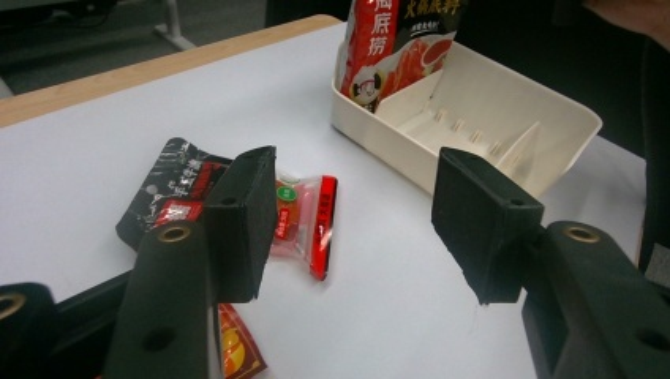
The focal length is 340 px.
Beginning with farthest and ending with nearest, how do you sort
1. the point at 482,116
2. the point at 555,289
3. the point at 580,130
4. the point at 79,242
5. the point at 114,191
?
the point at 482,116, the point at 580,130, the point at 114,191, the point at 79,242, the point at 555,289

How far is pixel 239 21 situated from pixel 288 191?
81.85 inches

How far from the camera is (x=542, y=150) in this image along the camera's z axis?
0.364 m

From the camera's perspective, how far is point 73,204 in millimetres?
263

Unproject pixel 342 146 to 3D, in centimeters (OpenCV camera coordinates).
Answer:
(0.9, -4.6, 36.9)

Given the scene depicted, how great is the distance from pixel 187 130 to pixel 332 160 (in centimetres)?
14.9

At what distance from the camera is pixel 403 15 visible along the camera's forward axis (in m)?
0.313

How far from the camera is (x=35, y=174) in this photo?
0.276 metres

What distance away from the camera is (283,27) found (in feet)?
1.953

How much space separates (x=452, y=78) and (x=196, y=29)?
1.876 metres

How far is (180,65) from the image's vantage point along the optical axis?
0.447 m

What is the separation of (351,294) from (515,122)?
10.49 inches

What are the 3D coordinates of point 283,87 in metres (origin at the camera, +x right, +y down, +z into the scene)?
(-0.062, -0.126, 0.427)

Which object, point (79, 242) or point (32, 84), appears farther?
point (32, 84)

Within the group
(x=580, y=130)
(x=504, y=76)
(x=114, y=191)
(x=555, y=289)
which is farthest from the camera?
(x=504, y=76)

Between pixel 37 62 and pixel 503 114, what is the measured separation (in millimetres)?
1849

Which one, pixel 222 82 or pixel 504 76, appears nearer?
pixel 504 76

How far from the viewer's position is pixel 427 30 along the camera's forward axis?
1.145 ft

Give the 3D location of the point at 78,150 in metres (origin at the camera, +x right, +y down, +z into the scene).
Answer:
(-0.226, -0.034, 0.301)

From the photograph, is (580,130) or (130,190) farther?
(580,130)

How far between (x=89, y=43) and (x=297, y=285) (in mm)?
1924

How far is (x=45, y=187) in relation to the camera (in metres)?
0.270

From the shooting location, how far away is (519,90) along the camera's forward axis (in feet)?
1.174
